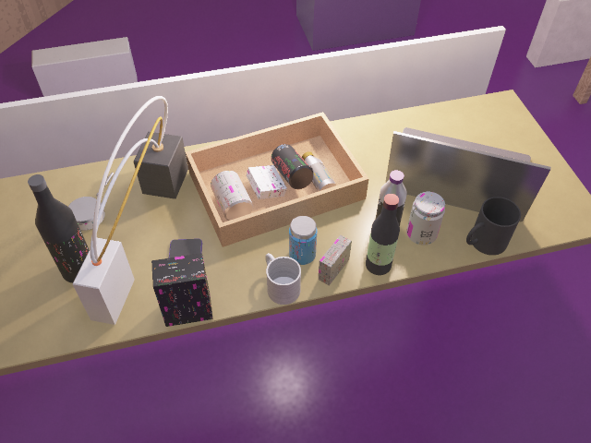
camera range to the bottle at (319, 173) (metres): 1.52
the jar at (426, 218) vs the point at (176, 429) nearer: jar at (426, 218)
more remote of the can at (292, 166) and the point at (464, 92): point at (464, 92)
